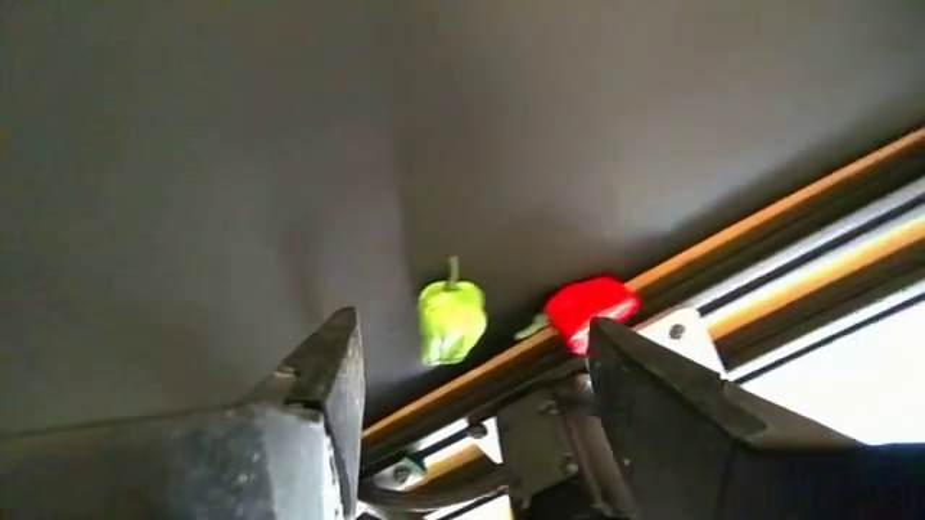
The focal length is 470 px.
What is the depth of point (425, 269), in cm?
19.8
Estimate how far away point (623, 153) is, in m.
0.179
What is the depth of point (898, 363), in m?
0.218
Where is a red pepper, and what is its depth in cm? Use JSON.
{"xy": [599, 296], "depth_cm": 19.5}
